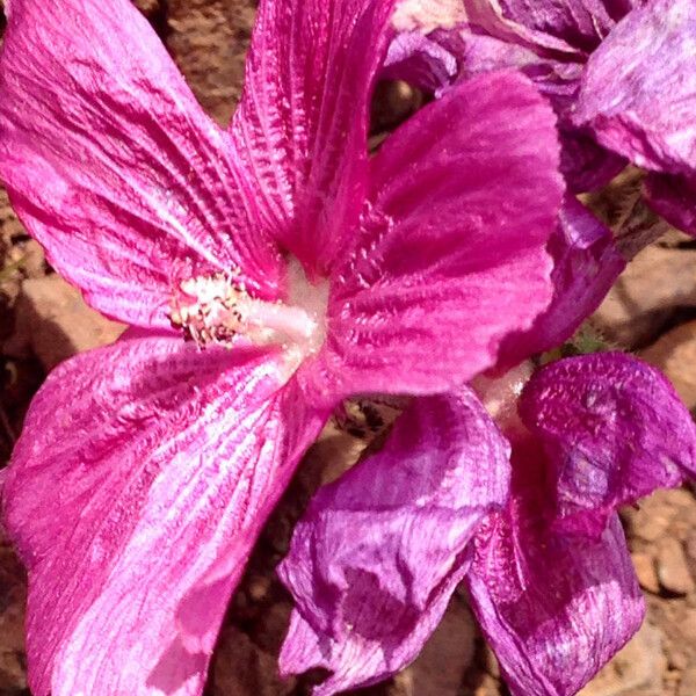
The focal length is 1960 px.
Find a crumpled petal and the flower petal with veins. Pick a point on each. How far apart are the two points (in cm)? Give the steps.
Crumpled petal: at (448, 243), depth ~ 21.6 cm
Flower petal with veins: at (146, 508), depth ~ 24.0 cm
Gap across the image ~ 4.7 cm
Depth gap = 24.0 - 21.6 = 2.4 cm
Distance = sqrt(gap across the image**2 + depth gap**2) = sqrt(4.7**2 + 2.4**2) = 5.3 cm
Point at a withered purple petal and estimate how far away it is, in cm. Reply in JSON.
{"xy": [391, 543], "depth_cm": 21.0}
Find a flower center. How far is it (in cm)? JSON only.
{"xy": [249, 313], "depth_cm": 24.8}
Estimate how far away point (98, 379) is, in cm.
25.0
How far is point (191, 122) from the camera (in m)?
0.243
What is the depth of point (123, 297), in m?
0.250
